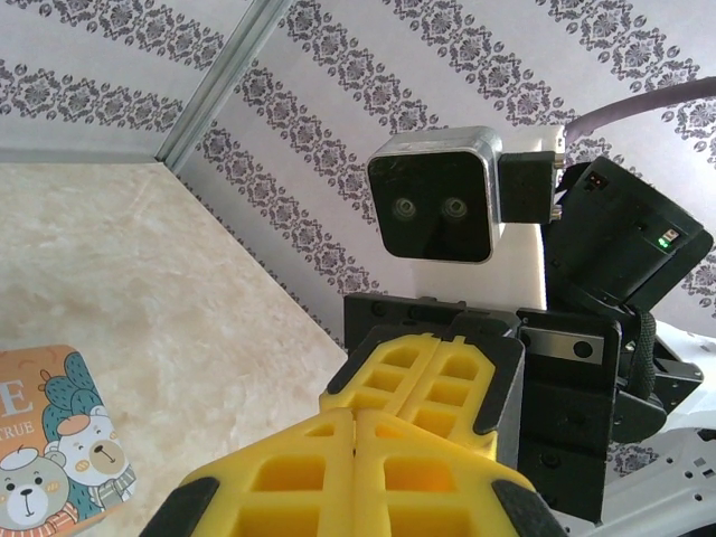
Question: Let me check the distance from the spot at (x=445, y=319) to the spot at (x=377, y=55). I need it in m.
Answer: about 0.642 m

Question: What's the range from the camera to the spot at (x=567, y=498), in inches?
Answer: about 6.0 in

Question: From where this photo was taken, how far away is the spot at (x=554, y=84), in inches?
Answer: about 24.8 in

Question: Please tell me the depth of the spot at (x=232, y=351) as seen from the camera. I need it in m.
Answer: about 0.567 m

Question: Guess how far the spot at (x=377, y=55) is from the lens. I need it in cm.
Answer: about 69.5 cm

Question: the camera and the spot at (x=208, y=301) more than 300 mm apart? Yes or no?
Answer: yes

